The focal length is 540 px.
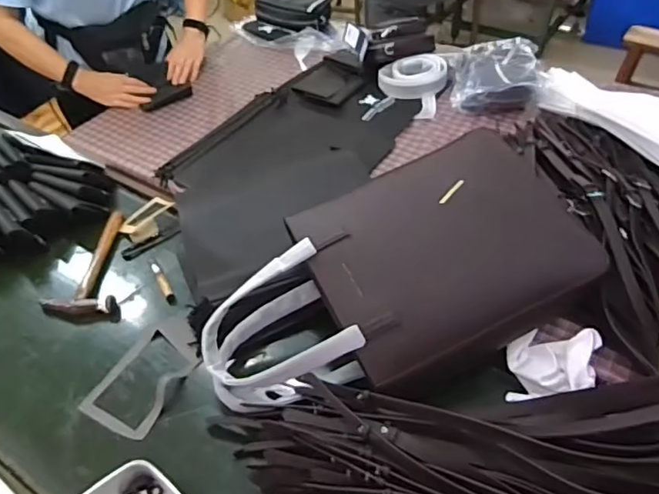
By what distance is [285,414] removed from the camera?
2.349ft

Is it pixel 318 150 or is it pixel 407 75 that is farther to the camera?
pixel 407 75

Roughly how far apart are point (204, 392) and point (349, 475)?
25.5cm

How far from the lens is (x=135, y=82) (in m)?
1.26

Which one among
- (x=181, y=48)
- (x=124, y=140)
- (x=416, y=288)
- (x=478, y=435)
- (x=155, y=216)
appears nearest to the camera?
(x=478, y=435)

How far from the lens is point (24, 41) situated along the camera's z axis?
1.21m

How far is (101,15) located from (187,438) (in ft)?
3.31

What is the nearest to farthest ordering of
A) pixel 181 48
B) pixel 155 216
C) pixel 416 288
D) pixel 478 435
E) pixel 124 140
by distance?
pixel 478 435 → pixel 416 288 → pixel 155 216 → pixel 124 140 → pixel 181 48

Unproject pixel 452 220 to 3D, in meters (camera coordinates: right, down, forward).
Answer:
(0.180, -0.039, 0.790)

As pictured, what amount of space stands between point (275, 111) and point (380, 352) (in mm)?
694

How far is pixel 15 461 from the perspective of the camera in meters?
0.74

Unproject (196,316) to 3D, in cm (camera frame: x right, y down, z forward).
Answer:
(-20.6, 10.8, 83.9)

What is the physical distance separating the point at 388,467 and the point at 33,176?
861 millimetres

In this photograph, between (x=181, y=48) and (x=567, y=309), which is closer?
(x=567, y=309)

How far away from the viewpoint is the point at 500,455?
2.111 feet

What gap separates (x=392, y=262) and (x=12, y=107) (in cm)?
234.9

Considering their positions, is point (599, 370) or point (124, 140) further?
point (124, 140)

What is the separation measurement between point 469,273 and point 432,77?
2.038 feet

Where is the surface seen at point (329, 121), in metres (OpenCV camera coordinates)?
(0.001, -0.266, 1.140)

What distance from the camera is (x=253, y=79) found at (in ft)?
4.44

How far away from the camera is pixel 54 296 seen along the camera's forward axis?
3.048 feet

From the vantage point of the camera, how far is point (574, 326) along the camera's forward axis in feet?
2.55

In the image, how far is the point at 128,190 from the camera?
1105 millimetres
